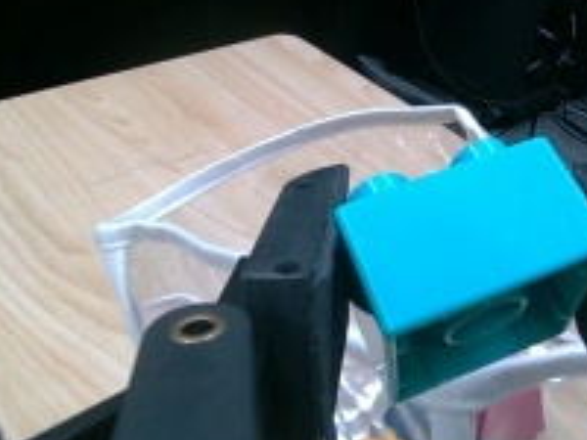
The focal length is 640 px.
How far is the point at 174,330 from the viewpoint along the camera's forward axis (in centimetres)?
7.0

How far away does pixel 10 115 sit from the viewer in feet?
1.917

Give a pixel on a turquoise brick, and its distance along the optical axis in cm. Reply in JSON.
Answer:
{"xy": [474, 250], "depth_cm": 8.1}

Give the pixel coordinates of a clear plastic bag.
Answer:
(271, 156)

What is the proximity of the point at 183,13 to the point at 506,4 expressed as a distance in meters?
0.796

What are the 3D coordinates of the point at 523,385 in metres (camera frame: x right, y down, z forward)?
(0.055, 0.040, 0.148)

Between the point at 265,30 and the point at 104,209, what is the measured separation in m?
1.319

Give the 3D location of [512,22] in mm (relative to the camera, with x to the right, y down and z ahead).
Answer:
(559, -509, 1541)

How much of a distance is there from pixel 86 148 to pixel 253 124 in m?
0.140

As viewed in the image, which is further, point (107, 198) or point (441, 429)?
point (107, 198)

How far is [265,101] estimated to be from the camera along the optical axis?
2.065ft

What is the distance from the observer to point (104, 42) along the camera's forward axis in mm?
1480

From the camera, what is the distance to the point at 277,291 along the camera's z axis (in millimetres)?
73

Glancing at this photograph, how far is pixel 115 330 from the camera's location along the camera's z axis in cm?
41.4

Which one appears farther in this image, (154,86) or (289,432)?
(154,86)

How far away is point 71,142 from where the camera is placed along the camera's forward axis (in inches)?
22.01

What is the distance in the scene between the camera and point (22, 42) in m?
1.382

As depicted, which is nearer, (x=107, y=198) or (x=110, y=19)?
(x=107, y=198)

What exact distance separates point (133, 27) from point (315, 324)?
5.044 ft
